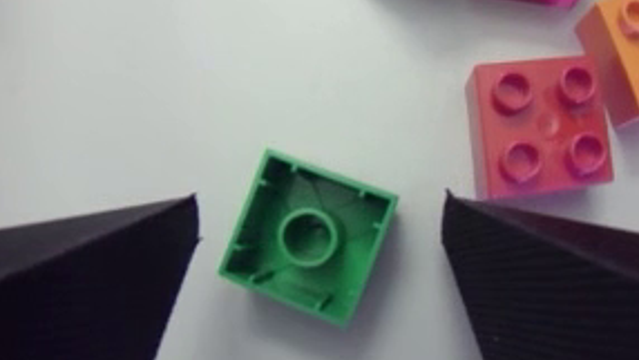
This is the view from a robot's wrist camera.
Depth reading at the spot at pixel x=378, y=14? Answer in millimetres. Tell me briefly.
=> 135 mm.
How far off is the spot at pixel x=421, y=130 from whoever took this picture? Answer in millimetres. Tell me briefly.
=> It's 132 mm away.
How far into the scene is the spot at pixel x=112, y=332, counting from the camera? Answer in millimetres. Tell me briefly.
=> The depth is 71 mm.
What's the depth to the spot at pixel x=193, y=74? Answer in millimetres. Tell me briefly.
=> Around 142 mm.
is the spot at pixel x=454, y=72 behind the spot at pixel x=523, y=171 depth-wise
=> Yep.
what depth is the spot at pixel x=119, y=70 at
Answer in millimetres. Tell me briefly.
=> Approximately 146 mm.
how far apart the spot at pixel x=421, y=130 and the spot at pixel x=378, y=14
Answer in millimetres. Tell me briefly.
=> My estimate is 35 mm.
